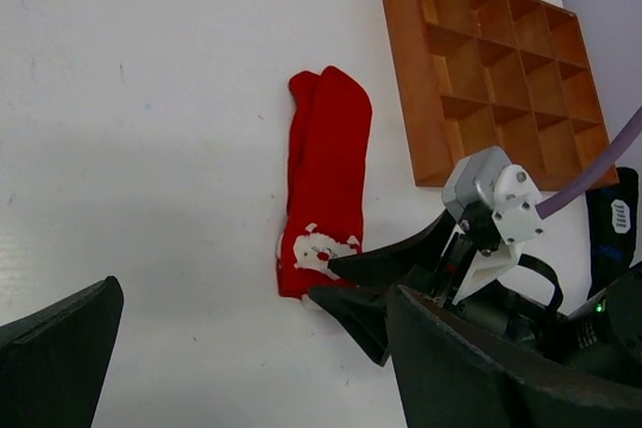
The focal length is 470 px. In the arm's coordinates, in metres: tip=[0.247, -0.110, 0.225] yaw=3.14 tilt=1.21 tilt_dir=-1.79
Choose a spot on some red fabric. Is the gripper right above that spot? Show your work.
Red fabric: pixel (334, 113)
Where the gripper would land: (115, 332)
Offset right in the image ≈ 0.179 m
Offset up in the image ≈ 0.213 m
Image right, in the arm's axes = (cos(yaw), sin(yaw)) = (cos(3.14), sin(3.14)) = (-1.000, 0.002)
Image up, in the arm's axes = (-sin(yaw), cos(yaw)) = (-0.002, -1.000)
Move = offset right × image right + offset up × image up = 0.179 × (-1.000, 0.002) + 0.213 × (-0.002, -1.000) = (-0.179, -0.213) m
Target = tip + move = (0.247, -0.110) + (-0.179, -0.213) = (0.068, -0.323) m
Distance to move = √((-0.179)² + (-0.213)²) = 0.278 m
Lined up (within 0.02 m)? 0.278 ≥ 0.02, so no
